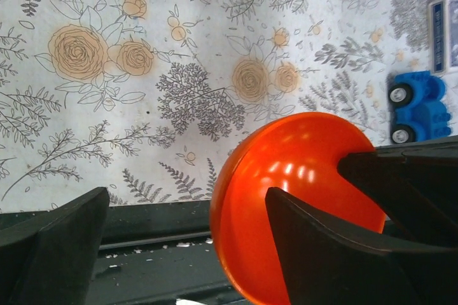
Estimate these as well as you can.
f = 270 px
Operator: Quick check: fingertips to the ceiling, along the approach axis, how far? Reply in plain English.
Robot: I can't see the ceiling here.
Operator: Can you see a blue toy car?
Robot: Yes
